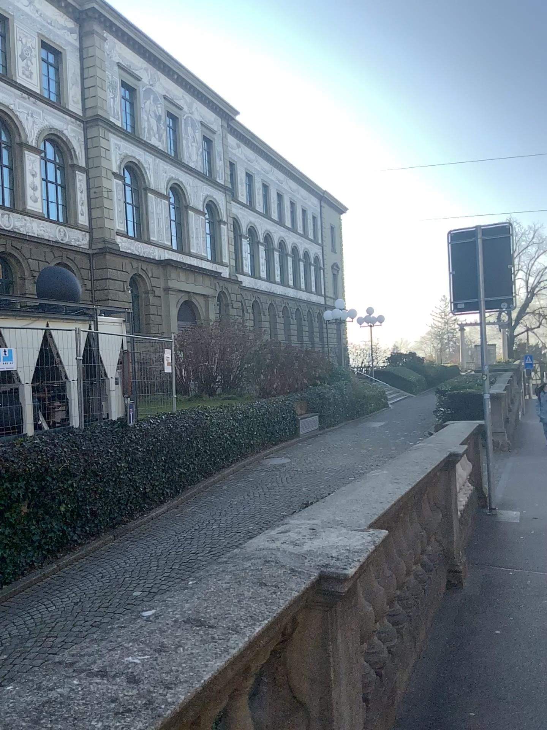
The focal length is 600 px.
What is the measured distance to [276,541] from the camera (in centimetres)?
200

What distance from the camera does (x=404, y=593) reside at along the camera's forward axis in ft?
11.6

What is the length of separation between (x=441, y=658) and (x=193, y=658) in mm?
2757

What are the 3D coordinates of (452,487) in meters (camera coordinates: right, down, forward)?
(1.45, 1.05, 4.86)

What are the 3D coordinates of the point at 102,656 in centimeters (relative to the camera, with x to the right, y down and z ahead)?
(-33, 58, 117)

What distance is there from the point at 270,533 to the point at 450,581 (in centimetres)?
312

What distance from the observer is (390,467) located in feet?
11.9

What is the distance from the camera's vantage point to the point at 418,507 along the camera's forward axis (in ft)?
13.3

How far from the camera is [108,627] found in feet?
4.32

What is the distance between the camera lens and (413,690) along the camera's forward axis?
122 inches

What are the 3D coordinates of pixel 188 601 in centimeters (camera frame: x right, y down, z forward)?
(-20, 59, 147)

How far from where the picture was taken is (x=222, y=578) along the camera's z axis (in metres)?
1.64

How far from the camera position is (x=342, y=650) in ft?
6.57

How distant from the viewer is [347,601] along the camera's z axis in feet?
6.49
